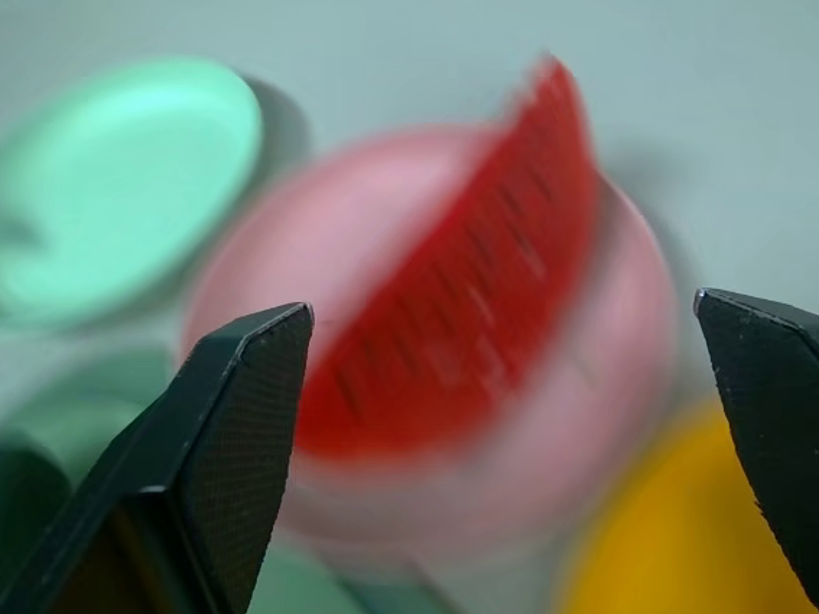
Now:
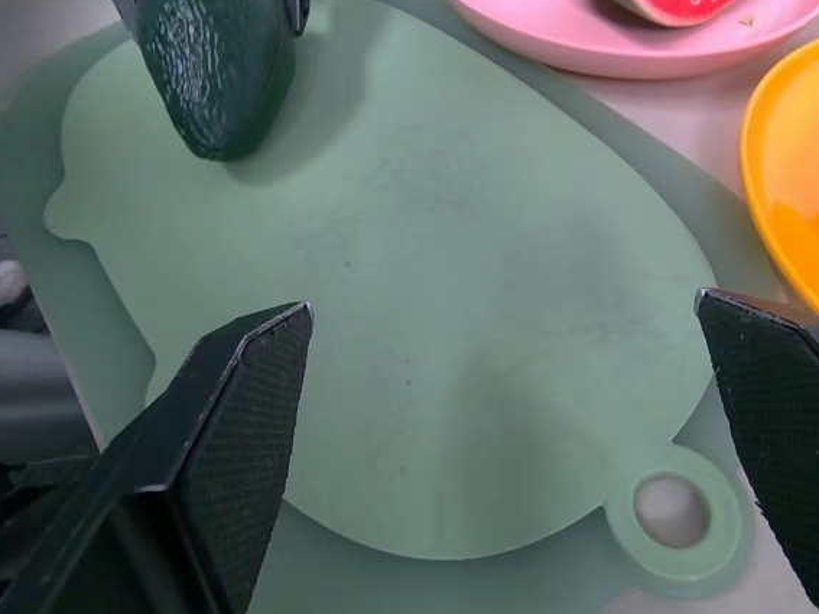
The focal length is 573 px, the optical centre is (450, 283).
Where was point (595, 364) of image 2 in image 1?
out of view
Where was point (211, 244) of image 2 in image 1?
out of view
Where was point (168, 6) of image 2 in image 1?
out of view
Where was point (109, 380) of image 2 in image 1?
out of view
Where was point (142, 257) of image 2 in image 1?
out of view
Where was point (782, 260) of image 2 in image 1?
out of view
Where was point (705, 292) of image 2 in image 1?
on the gripper
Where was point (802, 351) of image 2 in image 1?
on the gripper
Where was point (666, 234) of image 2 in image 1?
out of view
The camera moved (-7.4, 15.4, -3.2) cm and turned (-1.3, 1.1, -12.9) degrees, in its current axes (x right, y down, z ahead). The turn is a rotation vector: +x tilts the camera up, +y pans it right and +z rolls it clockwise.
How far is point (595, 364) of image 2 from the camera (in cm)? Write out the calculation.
Match in image 1: out of view, so can't triangulate
Depth ≈ 17.3 cm
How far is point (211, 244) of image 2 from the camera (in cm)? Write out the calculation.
Match in image 1: out of view, so can't triangulate
Depth ≈ 20.5 cm
